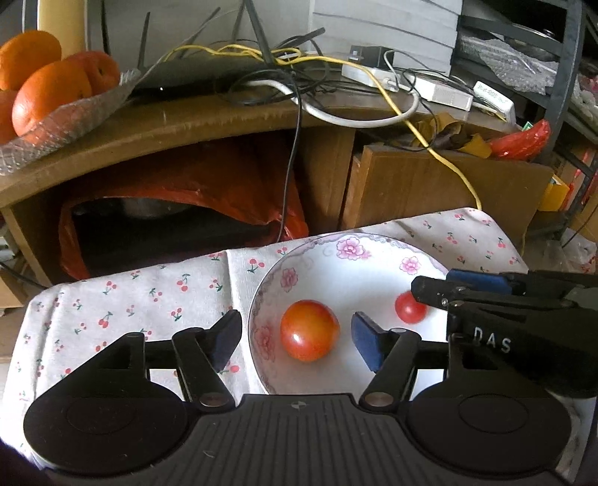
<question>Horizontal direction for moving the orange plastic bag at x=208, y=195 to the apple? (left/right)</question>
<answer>Left.</answer>
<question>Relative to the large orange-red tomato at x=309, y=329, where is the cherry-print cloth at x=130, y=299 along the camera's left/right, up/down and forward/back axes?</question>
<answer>Left by 6.8 inches, up by 0.2 inches, forward by 2.2 inches.</answer>
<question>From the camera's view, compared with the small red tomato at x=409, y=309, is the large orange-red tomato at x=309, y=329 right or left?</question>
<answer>Left.</answer>
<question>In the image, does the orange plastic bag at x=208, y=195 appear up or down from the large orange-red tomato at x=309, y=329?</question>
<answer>Up.</answer>
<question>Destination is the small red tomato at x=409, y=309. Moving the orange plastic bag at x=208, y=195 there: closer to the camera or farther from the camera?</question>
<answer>Closer.</answer>
